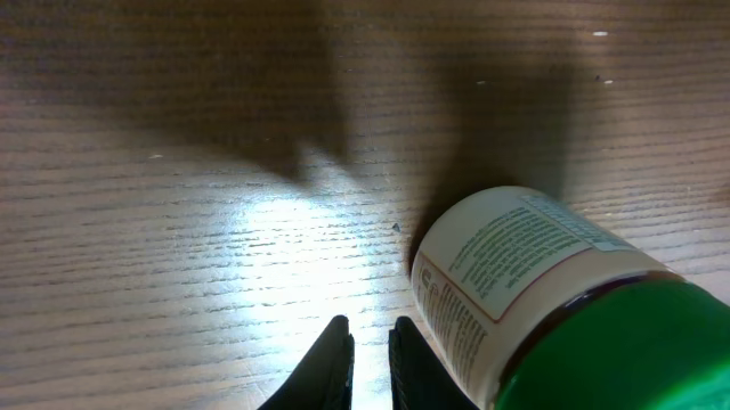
The range from the camera to the spot at (110,310) is 12.2 centimetres.
From the viewpoint of this photo, the spot at (626,122) is 14.1 centimetres away.
A straight line from the spot at (626,122) to the spot at (254,103) would be 13.6 centimetres long.
